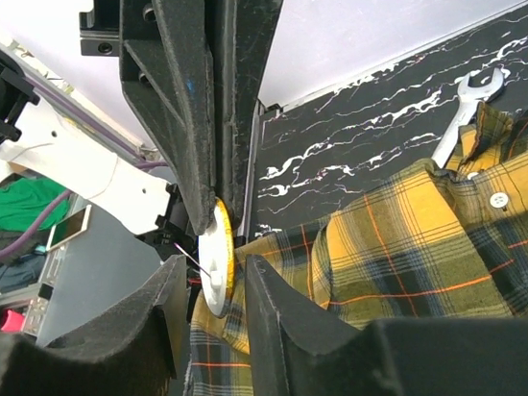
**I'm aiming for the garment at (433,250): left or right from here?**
right

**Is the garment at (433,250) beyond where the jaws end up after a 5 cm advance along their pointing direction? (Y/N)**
Y.

